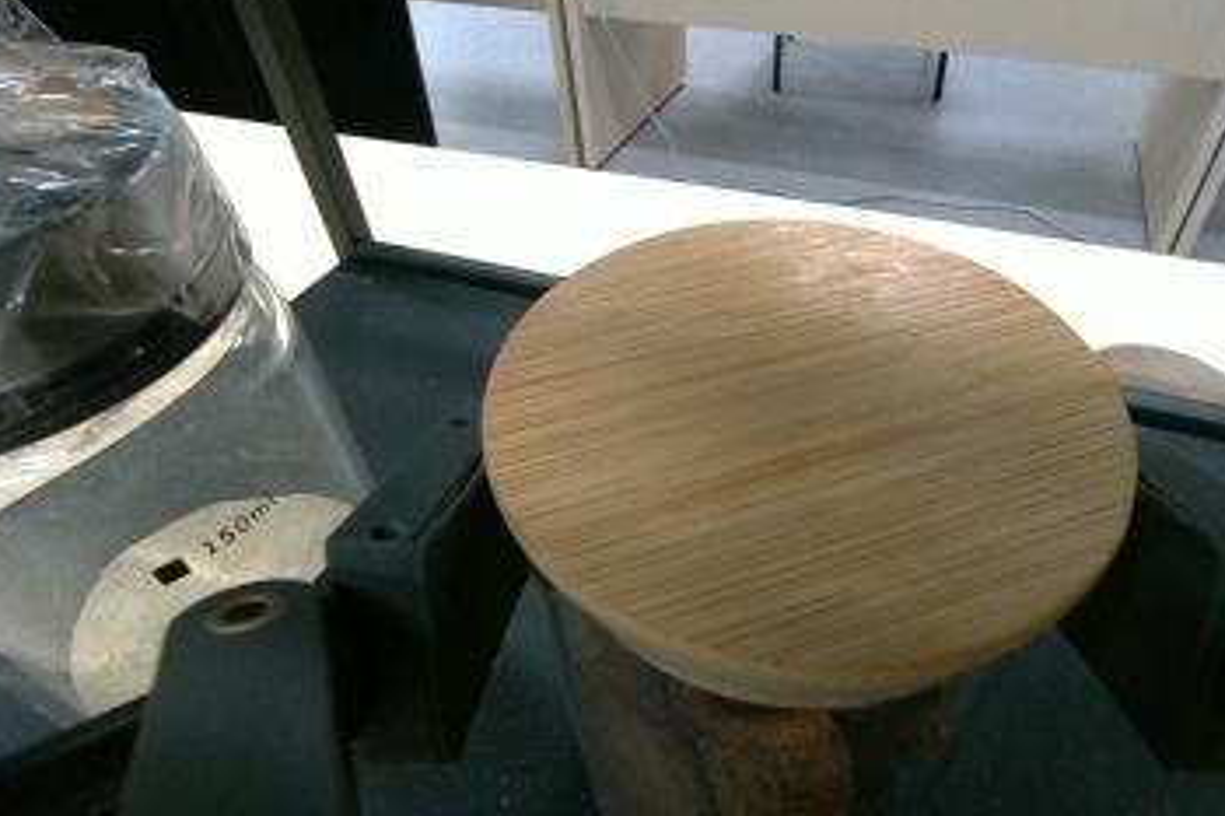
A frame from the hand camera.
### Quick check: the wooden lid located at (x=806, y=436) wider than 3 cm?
yes

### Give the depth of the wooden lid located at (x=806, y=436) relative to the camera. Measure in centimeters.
Approximately 6.5 cm.

